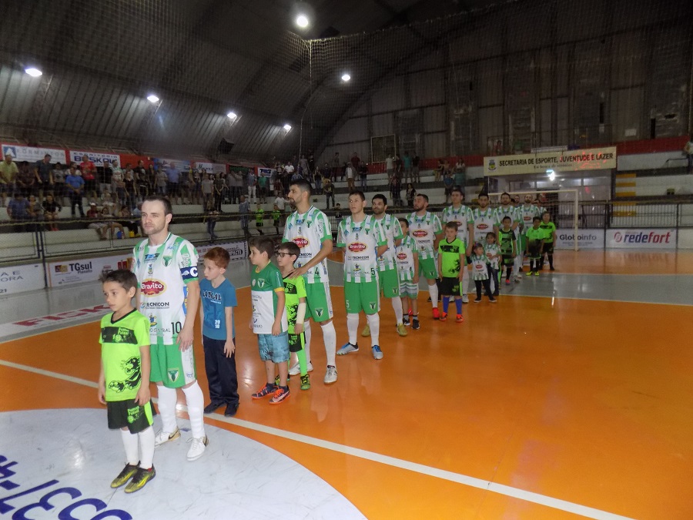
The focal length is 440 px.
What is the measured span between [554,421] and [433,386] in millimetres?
1151

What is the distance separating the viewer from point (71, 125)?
17.4 meters

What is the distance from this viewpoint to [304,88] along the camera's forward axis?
23.0m

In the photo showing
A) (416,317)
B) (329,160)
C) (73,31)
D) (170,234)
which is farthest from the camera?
(329,160)

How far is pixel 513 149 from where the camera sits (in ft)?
77.4

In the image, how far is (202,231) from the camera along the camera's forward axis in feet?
58.3

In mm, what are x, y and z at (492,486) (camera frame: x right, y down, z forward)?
(912, 1415, 2740)

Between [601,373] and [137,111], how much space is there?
2007cm

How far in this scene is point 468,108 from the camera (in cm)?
2525

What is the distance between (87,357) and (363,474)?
456cm

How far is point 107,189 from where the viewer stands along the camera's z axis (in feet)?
50.0

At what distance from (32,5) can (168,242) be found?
51.6 feet

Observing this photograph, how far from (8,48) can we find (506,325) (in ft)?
56.3

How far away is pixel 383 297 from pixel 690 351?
200 inches

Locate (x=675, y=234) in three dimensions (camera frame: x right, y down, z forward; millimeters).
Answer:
(11837, -914, 15766)

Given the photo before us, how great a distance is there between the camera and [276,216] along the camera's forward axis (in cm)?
1820

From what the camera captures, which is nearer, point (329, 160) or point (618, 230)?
point (618, 230)

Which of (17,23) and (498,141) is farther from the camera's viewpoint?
(498,141)

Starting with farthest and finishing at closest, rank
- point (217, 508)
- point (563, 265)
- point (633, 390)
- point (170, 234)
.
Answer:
1. point (563, 265)
2. point (633, 390)
3. point (170, 234)
4. point (217, 508)

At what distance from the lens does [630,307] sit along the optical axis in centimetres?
719

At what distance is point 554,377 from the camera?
447 cm

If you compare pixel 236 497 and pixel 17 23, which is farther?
pixel 17 23

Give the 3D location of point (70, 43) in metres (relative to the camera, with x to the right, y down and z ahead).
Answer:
(-9.62, -7.54, 15.28)
